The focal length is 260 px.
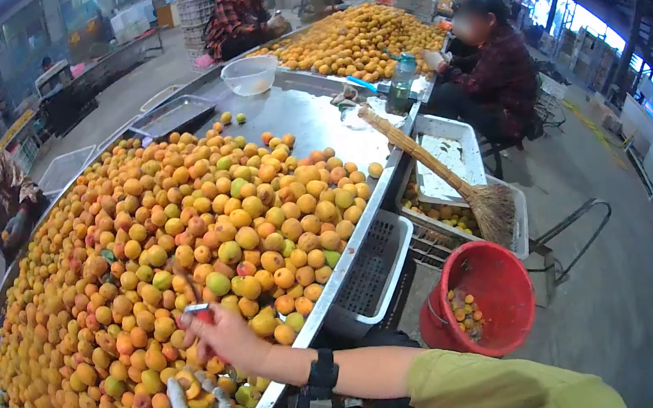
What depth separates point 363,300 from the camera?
88.4 cm

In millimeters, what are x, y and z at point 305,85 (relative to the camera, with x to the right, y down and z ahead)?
(-90, -517, 1069)

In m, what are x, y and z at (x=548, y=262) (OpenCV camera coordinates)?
(1.138, 0.296, 0.970)

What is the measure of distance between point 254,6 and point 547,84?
2.295 m

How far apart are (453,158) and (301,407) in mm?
988

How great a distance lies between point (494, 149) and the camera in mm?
1231

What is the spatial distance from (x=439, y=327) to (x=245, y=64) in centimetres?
130.3

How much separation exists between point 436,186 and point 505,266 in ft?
1.235

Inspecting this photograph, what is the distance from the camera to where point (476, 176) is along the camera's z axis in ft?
2.771

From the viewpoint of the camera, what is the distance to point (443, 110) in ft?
3.579

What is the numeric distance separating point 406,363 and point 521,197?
91.0cm

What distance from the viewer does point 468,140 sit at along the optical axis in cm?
92.7

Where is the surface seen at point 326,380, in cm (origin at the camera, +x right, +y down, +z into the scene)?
(0.0, 22.0, 27.7)

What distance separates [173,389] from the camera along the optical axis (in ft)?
0.855

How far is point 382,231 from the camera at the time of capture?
849 mm

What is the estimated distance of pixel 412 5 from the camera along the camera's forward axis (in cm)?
228.4

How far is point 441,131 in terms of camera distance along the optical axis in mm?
986
